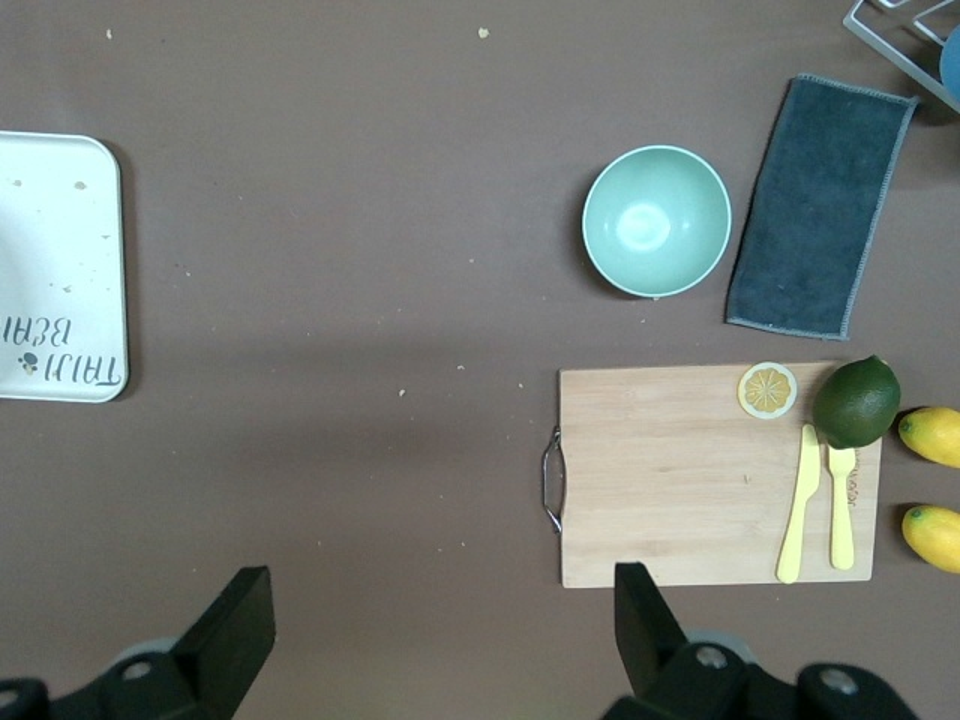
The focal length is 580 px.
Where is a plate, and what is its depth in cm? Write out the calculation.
Location: (62, 228)
Opposite edges: (63, 135), (63, 399)
Size in pixels = 399 - 135 = 264 px
Actual size ~ 26.5 cm
Depth = focal length * actual size / size in pixels = 580 * 26.5 / 264 = 58.2 cm
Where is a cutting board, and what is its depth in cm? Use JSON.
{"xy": [678, 486], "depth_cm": 59.4}
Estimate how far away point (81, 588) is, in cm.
63.9
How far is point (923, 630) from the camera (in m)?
0.62
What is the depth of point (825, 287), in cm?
56.6
